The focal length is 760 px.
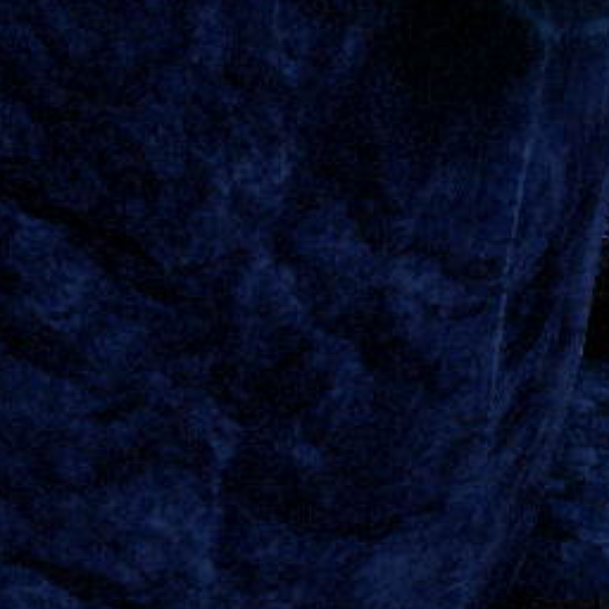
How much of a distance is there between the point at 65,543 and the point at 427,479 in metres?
1.51

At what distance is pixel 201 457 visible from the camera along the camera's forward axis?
2902 millimetres

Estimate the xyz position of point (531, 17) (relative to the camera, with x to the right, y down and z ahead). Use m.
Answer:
(0.77, -0.92, 2.62)

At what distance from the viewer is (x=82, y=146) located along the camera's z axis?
250 centimetres

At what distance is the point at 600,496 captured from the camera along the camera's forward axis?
562 centimetres

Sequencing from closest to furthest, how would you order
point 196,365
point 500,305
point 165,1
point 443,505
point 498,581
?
1. point 165,1
2. point 196,365
3. point 500,305
4. point 443,505
5. point 498,581

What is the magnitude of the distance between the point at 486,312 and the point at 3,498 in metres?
1.94

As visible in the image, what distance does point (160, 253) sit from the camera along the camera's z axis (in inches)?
103

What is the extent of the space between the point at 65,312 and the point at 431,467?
5.37 feet

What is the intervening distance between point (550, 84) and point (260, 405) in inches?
61.6

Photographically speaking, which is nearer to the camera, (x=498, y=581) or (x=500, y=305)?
(x=500, y=305)

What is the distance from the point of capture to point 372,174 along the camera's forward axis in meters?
2.62

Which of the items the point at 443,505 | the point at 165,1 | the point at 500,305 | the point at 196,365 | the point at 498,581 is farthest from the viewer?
the point at 498,581

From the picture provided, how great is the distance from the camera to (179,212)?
256 centimetres

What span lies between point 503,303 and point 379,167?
2.78 ft

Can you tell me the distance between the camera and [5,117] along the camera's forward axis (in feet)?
8.08

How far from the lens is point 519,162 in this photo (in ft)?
9.30

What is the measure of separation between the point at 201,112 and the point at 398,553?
217cm

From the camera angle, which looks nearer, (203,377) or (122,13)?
(122,13)

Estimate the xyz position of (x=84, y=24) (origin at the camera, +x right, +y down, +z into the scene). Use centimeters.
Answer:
(-56, -72, 238)

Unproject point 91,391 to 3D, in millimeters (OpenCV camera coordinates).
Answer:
(-707, 324, 2790)

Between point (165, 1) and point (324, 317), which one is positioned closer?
point (165, 1)

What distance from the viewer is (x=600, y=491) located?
5652 mm
